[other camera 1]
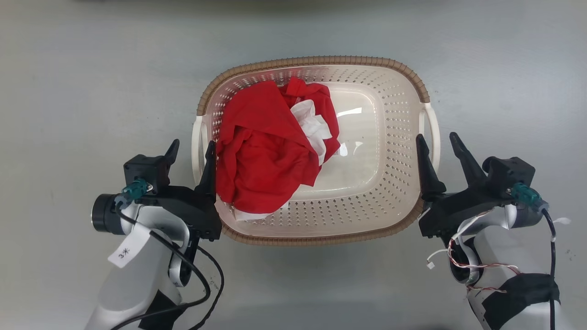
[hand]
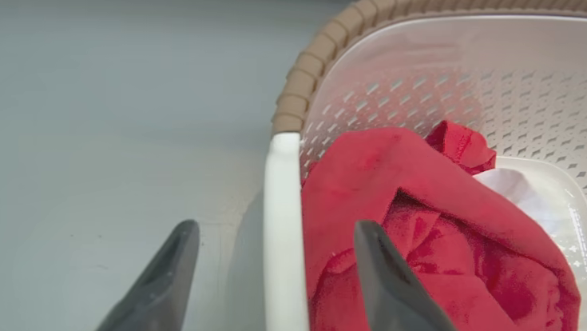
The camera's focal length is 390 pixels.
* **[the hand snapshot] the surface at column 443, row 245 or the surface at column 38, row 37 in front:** The surface at column 443, row 245
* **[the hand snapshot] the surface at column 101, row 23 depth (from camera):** 0.28 m
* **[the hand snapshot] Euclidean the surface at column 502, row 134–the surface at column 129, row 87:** 0.24 m
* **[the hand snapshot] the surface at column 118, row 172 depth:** 0.25 m
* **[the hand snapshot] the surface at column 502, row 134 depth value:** 0.25 m
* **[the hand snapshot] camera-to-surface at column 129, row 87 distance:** 0.27 m
